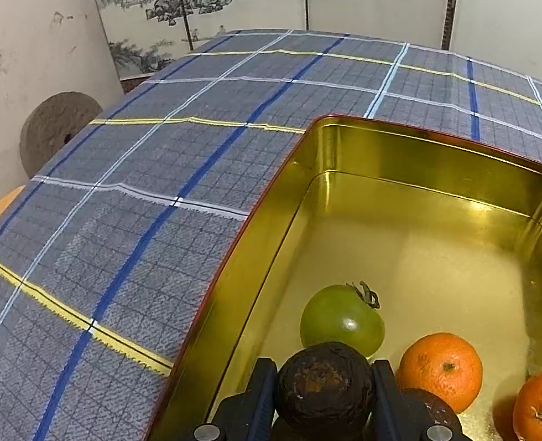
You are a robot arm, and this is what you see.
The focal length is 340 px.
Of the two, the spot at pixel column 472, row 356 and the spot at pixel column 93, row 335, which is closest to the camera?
The spot at pixel column 472, row 356.

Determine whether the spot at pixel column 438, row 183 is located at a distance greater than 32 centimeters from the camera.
No.

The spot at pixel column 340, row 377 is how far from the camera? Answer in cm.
10 centimeters.

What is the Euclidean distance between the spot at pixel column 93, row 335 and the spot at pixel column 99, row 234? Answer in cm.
9 centimeters.

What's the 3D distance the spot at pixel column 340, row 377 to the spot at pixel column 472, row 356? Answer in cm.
6 centimeters.

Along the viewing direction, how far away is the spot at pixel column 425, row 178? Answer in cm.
21 centimeters.

